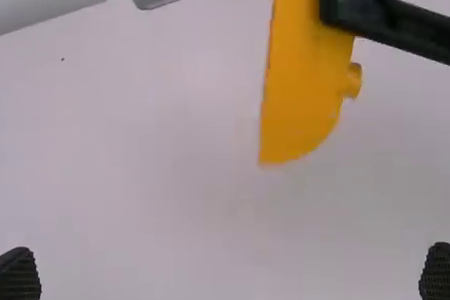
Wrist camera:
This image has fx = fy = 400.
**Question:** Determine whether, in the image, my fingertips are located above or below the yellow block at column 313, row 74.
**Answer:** below

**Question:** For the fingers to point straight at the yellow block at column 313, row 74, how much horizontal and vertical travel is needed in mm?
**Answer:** right by 21 millimetres and up by 39 millimetres

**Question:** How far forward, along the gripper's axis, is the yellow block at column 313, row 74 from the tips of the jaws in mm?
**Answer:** 27 millimetres

